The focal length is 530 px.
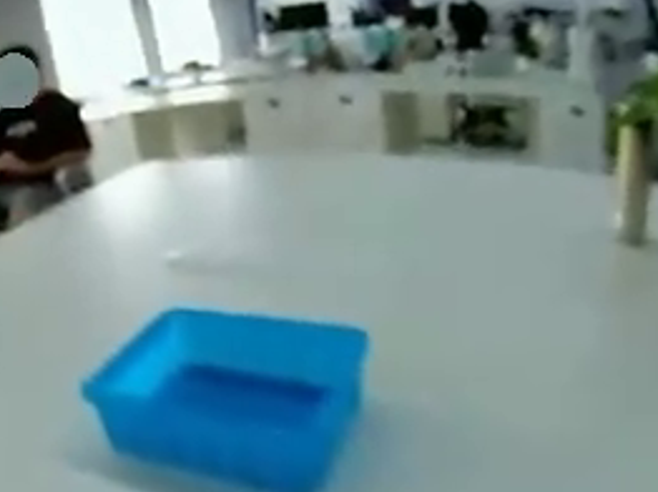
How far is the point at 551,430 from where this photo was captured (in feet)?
1.139

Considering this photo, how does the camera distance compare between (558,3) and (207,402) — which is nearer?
(207,402)

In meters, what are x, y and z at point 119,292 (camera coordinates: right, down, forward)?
(-0.243, 0.051, 0.584)

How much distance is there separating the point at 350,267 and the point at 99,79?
4.708 m

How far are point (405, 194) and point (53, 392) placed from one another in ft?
2.023

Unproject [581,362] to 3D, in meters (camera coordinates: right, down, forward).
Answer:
(0.225, 0.086, 0.422)

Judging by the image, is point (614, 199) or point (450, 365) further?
point (614, 199)

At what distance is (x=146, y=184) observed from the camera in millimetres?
1064

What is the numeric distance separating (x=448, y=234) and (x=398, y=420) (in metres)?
0.370

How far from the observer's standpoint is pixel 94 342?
48.1cm

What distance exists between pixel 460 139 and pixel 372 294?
4.222m

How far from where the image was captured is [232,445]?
11.74 inches

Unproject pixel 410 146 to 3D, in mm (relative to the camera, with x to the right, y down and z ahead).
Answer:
(494, -583, 3077)

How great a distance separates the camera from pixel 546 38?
15.424 feet

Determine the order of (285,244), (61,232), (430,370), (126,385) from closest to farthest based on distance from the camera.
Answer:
(126,385)
(430,370)
(285,244)
(61,232)

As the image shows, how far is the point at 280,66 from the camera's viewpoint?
490.1 cm

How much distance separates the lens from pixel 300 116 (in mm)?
2646

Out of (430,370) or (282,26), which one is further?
(282,26)

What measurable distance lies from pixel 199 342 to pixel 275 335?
0.068m

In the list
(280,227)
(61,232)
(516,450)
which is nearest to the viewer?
(516,450)

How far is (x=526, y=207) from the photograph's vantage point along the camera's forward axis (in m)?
0.787

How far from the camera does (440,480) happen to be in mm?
309

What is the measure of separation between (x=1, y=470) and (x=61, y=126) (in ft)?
6.827
